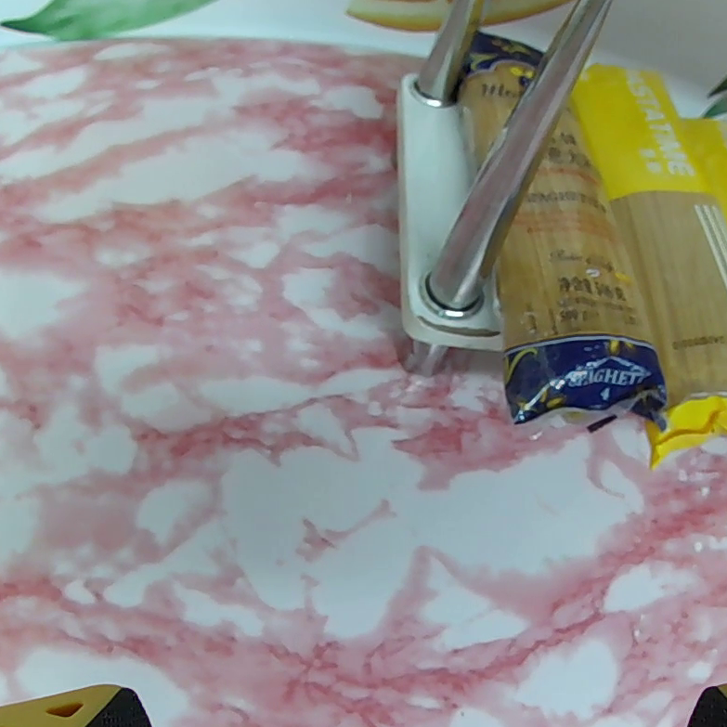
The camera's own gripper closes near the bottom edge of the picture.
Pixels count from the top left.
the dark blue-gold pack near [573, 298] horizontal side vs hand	right
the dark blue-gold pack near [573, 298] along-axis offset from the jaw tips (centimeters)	19
